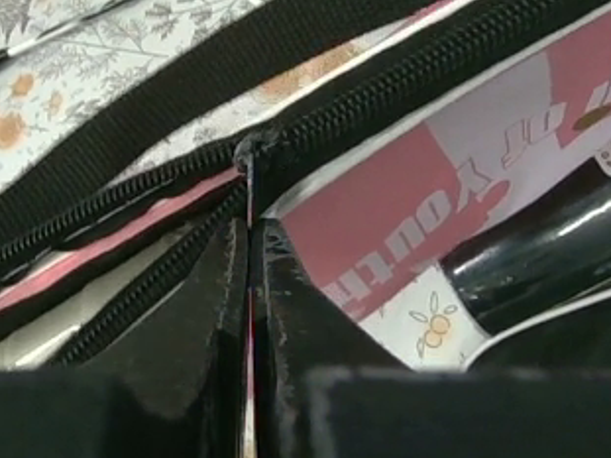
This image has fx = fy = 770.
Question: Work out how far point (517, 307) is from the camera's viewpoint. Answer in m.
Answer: 0.345 m.

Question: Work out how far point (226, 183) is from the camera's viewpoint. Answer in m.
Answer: 0.150 m.

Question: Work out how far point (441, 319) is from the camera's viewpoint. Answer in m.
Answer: 0.393 m.

